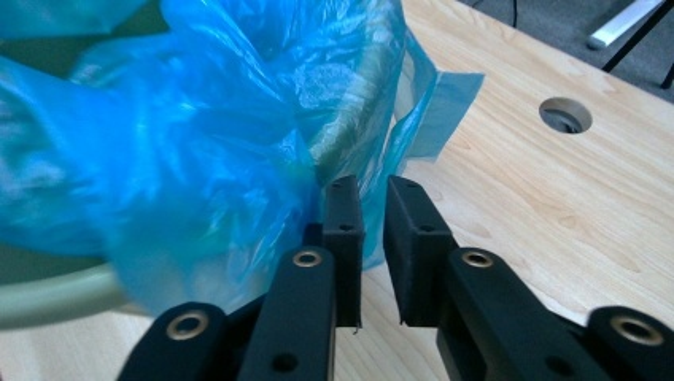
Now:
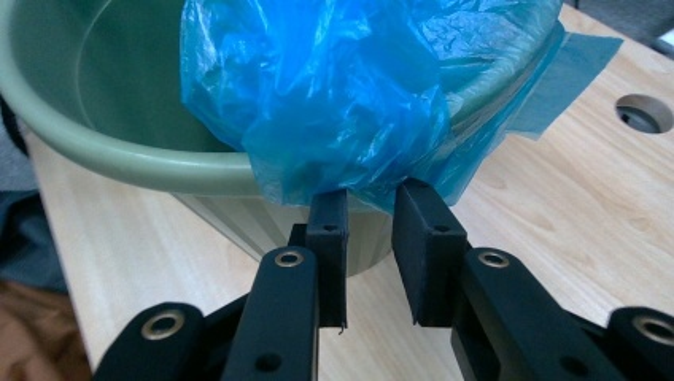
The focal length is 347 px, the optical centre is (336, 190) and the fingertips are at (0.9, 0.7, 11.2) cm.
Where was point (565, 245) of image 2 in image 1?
[501, 250]
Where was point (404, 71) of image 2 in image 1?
[256, 129]
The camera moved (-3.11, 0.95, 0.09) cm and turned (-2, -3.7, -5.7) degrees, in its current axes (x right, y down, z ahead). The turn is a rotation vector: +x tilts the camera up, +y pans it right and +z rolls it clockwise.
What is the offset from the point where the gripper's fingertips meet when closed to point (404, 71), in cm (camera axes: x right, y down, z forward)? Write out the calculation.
In image 1: (256, 129)
Lens distortion: small
Corrected for the turn = (256, 129) rotated by (2, 3.7, 5.7) degrees = (286, 111)
Disparity in x = 286 - 404 = -118 px
Pixels from centre = 286 - 336 = -50 px
Depth = (focal length * move right - pixels from centre * move ahead) / disparity = (347 * (-3.11) - (-50) * 0.09) / (-118) = (-1079.17 - (-4.5)) / (-118) = -1074.67 / (-118) = 9.1 cm
Right of the camera = (x - centre x) * depth / focal length = (404 - 336) * 9.1 / 347 = 1.8 cm
Down from the camera = (y - centre y) * depth / focal length = (71 - 190) * 9.1 / 347 = -3.1 cm
Offset = (right, down, depth) - fingertips = (1.8, -3.1, 9.1) - (0.9, 0.7, 11.2) = (0.9, -3.8, -2.1) cm
Is that point where the fingertips would close? no
